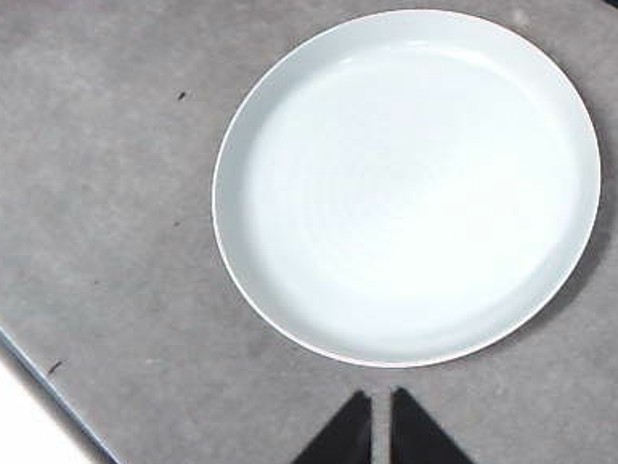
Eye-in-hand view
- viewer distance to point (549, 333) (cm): 31.5
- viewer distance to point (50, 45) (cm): 45.1
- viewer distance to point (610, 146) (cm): 33.7
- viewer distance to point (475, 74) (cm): 36.6
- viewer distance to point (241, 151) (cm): 37.7
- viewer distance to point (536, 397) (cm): 30.8
